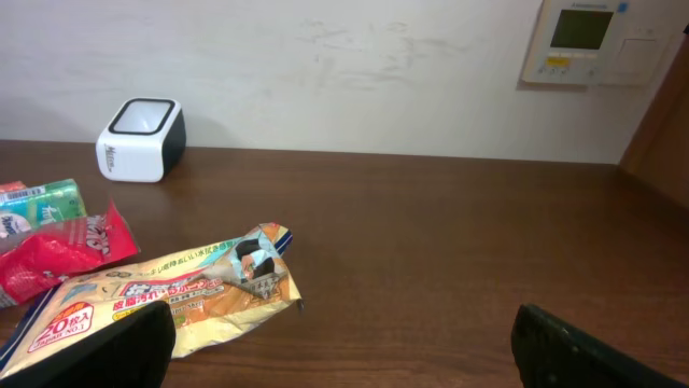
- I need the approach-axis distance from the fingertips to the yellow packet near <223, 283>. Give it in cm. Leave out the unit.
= 14.0
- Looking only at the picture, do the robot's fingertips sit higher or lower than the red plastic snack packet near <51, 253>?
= lower
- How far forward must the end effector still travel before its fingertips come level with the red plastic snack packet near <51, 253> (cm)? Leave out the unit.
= 16.8
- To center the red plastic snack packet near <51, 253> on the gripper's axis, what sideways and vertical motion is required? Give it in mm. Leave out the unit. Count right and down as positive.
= (-243, 95)
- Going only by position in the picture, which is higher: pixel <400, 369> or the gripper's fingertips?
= the gripper's fingertips
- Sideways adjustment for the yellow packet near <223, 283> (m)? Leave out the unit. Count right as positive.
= -0.091
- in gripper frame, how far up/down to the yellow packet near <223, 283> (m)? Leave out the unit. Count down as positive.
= 0.102
